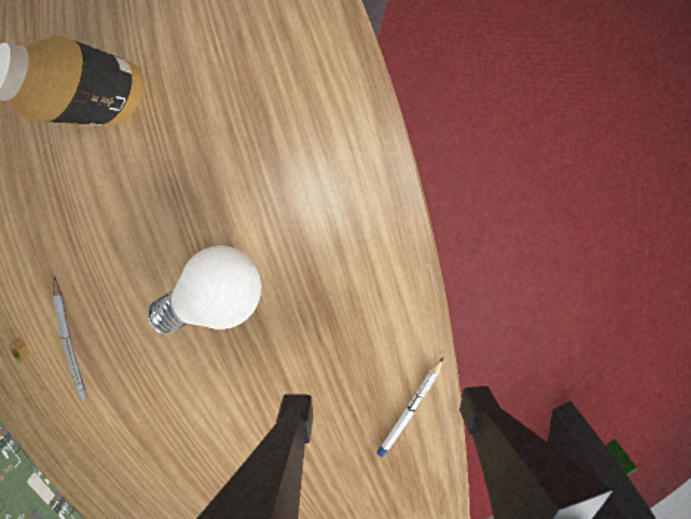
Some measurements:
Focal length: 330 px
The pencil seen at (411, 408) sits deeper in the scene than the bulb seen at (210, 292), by 7.5 cm.
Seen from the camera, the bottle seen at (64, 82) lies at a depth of 11.3 cm.
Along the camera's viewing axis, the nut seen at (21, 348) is 23.6 cm out.
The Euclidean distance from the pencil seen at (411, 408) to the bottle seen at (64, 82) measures 33.0 cm.
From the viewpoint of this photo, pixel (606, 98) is 99.2 cm away.
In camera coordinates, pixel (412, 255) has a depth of 22.3 cm.
